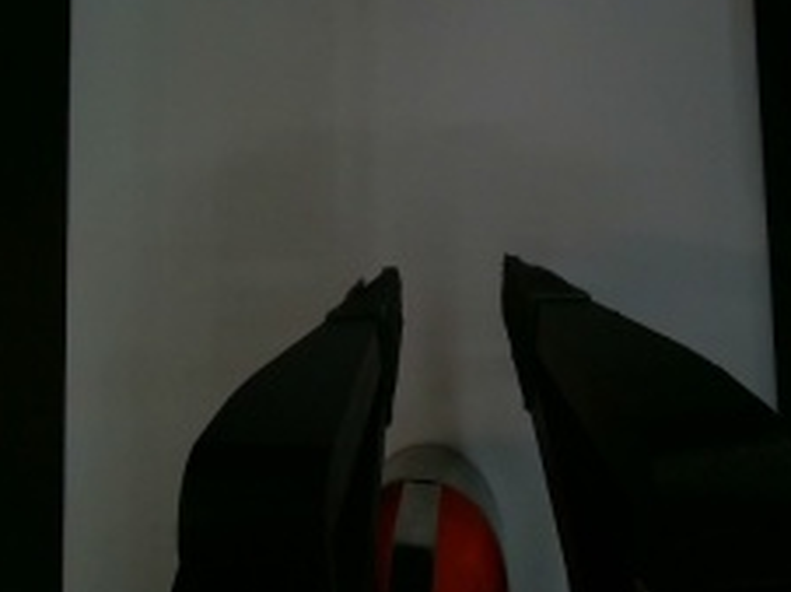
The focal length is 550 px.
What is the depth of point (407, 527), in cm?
15.6
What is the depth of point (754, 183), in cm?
20.6
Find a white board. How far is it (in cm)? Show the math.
Position in the image: (397, 26)
Edges: (71, 224), (764, 224)
Apparent span = 764 - 71 = 693 px
Real span ≈ 27.5 cm
Depth = focal length × real span / apparent span = 550 × 27.5 / 693 = 21.8 cm
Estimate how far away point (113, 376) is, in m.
0.220
